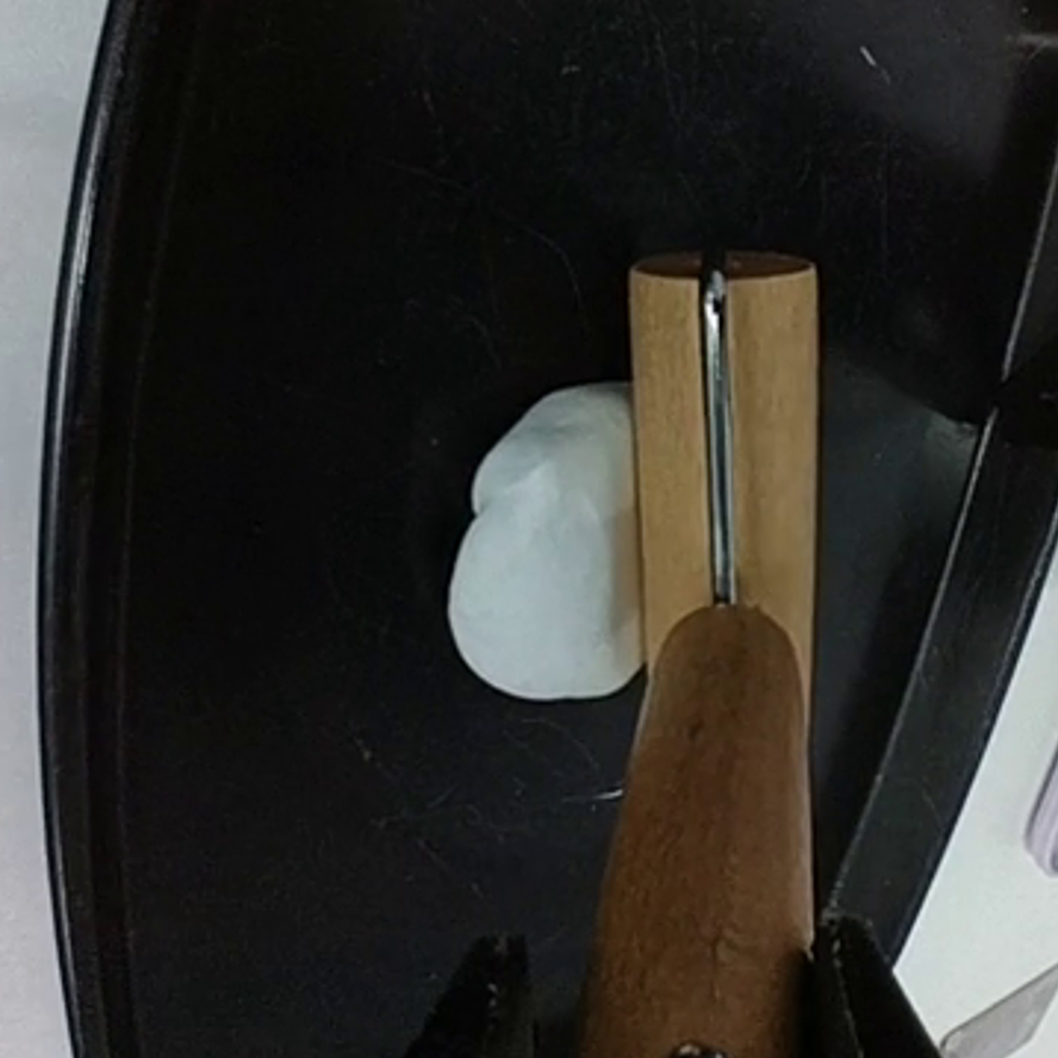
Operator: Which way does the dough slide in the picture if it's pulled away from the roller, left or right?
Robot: left
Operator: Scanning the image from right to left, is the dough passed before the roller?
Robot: no
